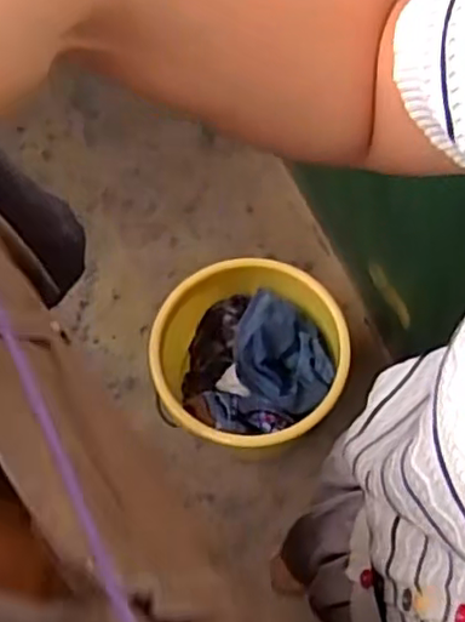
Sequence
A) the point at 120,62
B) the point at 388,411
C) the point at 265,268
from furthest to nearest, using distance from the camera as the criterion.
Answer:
the point at 265,268 → the point at 388,411 → the point at 120,62

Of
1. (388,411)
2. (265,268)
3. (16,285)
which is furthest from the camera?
(265,268)

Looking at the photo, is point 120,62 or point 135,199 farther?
point 135,199

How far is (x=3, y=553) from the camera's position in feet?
1.005

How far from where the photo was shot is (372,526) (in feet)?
1.512

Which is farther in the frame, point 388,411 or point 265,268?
point 265,268

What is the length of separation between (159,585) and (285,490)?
121.6 cm

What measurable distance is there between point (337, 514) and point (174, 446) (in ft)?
3.349

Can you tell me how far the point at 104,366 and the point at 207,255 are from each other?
36.5 centimetres

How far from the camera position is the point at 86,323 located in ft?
5.328

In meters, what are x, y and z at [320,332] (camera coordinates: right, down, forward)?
(0.159, 0.041, 1.338)

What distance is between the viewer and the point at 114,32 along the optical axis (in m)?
0.305

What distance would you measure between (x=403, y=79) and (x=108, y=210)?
155.8 centimetres

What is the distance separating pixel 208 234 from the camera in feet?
5.892

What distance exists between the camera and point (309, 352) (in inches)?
50.97

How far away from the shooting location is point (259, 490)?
1479 millimetres

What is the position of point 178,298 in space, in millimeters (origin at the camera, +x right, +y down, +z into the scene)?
(-95, -19, 1351)

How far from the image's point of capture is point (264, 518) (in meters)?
1.447

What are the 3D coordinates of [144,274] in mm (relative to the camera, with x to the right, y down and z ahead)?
(-193, -78, 1691)

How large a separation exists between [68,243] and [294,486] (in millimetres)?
910

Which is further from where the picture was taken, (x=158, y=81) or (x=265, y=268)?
(x=265, y=268)

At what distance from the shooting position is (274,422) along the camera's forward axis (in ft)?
4.199

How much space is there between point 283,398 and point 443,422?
99.0cm
